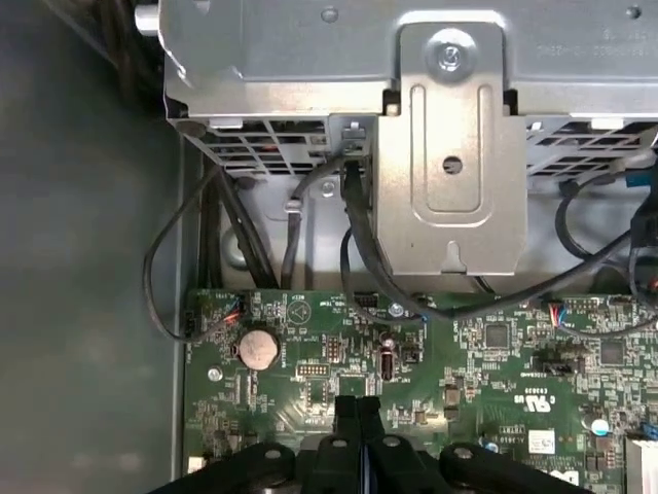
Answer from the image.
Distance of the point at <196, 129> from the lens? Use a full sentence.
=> The point at <196, 129> is at a depth of 14.8 cm.
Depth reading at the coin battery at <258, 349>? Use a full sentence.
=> The coin battery at <258, 349> appears at a camera distance of 20.8 cm.
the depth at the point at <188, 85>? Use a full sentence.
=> The point at <188, 85> appears at a camera distance of 13.8 cm.
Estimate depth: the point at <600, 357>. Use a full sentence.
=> The camera sees the point at <600, 357> at a depth of 20.6 cm.
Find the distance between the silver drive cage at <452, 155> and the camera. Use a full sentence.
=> From where the picture was taken, the silver drive cage at <452, 155> is about 13.3 cm away.
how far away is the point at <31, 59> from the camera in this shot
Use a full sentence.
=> Along the camera's viewing axis, the point at <31, 59> is 10.6 cm out.
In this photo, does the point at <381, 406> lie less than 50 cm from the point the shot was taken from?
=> yes
